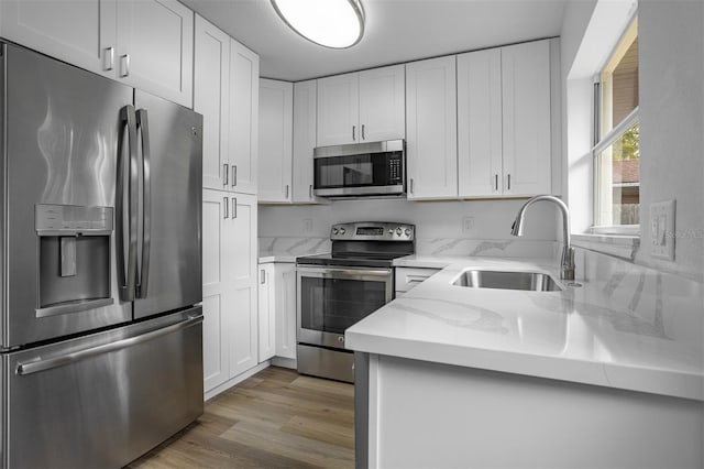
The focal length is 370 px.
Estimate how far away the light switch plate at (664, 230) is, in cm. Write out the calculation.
Endpoints: (662, 201), (662, 259)
Physical size ≈ 11.7 cm
Size in pixels = 259 − 201 = 58 px
Distance = focal length × physical size ÷ size in pixels = 370 × 11.7 ÷ 58 = 74.6 cm
